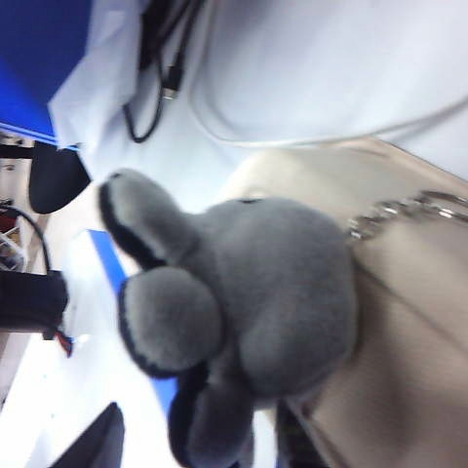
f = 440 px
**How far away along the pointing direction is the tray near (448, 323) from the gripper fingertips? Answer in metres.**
Close to 0.017 metres.

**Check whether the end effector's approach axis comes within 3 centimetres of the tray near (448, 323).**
Nope.

